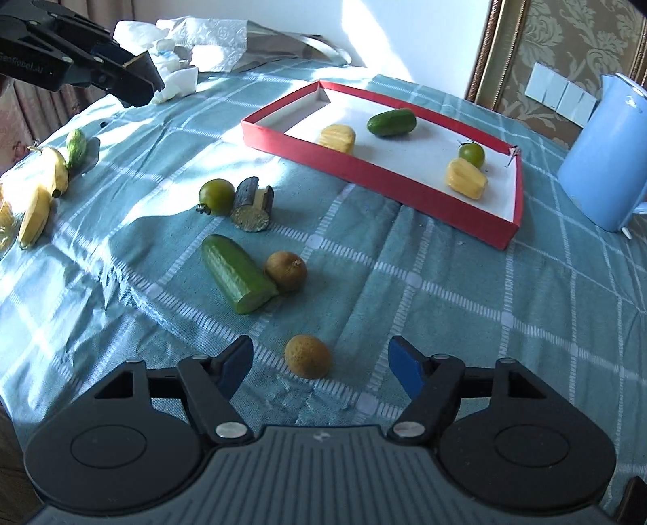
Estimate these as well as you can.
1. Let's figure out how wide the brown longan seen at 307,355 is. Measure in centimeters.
3.0 cm, roughly.
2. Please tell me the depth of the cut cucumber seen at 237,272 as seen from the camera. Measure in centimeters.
19.9 cm, roughly.
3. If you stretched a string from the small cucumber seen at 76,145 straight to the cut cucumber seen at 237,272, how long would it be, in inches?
About 14.6 in apart.
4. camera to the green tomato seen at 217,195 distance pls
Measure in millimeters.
I'd estimate 247 mm.
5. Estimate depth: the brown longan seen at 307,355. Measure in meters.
Its depth is about 0.175 m.
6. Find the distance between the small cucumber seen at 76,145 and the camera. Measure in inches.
I'd estimate 12.1 in.
